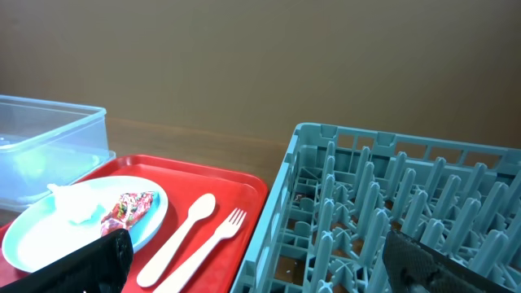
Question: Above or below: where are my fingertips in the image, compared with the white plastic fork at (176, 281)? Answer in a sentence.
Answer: In the image, the fingertips are above the white plastic fork at (176, 281).

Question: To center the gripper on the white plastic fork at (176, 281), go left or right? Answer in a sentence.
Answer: In this image, the white plastic fork at (176, 281) sits on the gripper's left.

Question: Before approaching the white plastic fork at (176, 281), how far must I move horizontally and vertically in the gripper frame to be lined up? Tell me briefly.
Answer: It's 8.7 centimeters left and 17.3 centimeters down.

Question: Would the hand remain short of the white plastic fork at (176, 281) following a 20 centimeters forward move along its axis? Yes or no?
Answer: no

